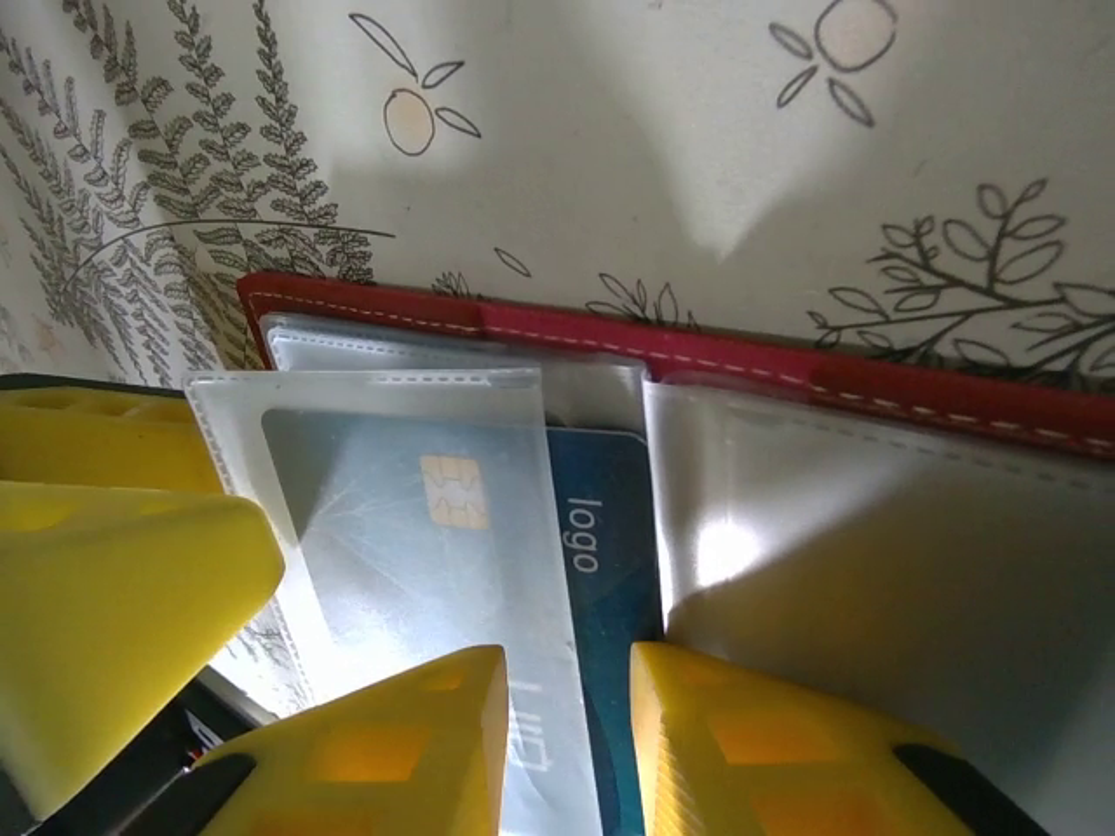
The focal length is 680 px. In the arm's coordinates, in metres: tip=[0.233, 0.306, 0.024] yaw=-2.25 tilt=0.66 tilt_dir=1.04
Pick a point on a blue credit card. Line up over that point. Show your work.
Blue credit card: at (601, 469)
Where the gripper would land: (608, 635)
Error right in the image: about -0.001 m
Error up in the image: about 0.029 m
Image right, in the arm's axes = (cos(yaw), sin(yaw)) = (cos(-2.25), sin(-2.25)) = (-0.628, -0.778)
Image up, in the arm's axes = (-sin(yaw), cos(yaw)) = (0.778, -0.628)
Move = error right * image right + error up * image up = -0.001 * (-0.628, -0.778) + 0.029 * (0.778, -0.628) = (0.023, -0.017) m
New position = tip + move = (0.233, 0.306) + (0.023, -0.017) = (0.256, 0.289) m
Length of the move = sqrt(0.023^2 + (-0.017)^2) = 0.029 m
Lined up already (within 0.02 m)? 0.029 >= 0.02, so no
